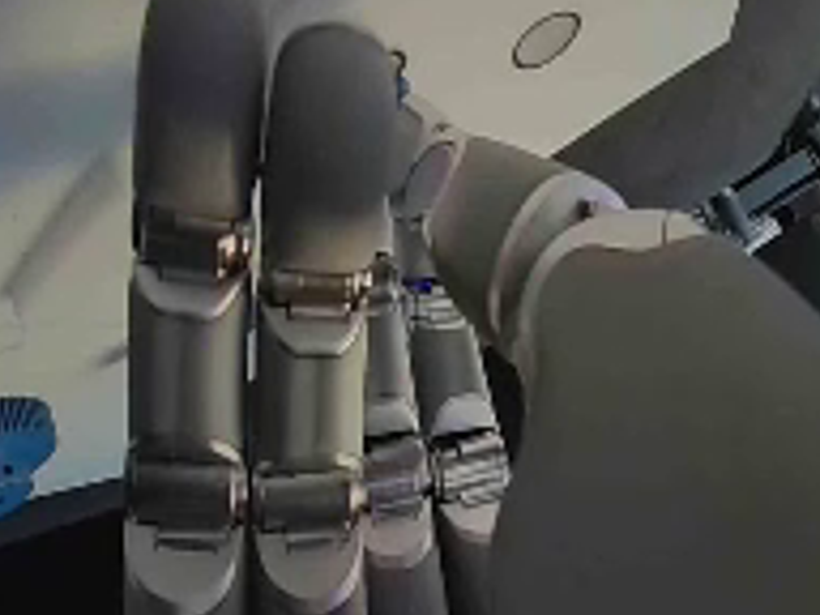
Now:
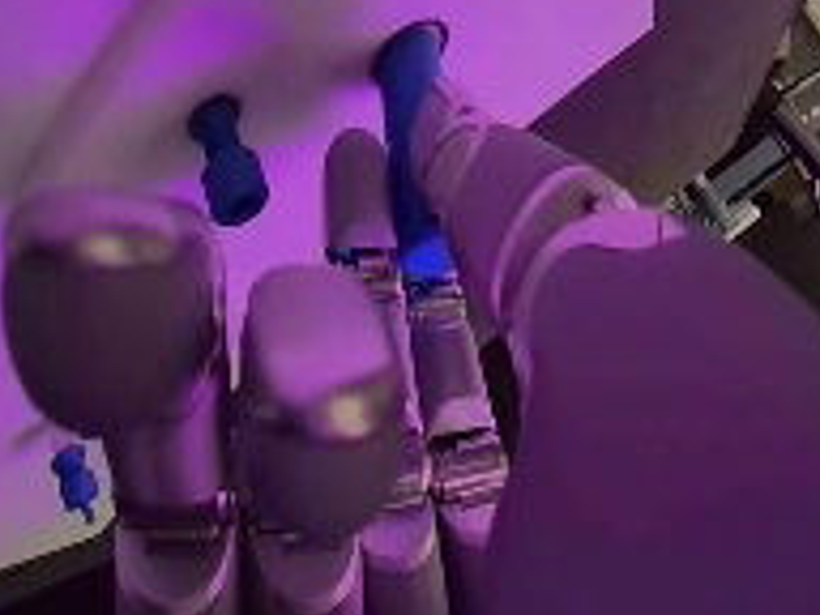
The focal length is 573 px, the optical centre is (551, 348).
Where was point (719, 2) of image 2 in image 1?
[785, 23]
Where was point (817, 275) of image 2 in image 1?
out of view
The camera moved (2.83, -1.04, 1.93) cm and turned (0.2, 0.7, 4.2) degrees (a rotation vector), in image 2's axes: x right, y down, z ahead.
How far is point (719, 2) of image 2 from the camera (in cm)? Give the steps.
In image 1: (785, 23)
Lens distortion: too large to triangulate
Depth ≈ 25.9 cm
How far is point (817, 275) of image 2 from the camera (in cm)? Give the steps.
In image 1: out of view, so can't triangulate
Depth ≈ 140.3 cm
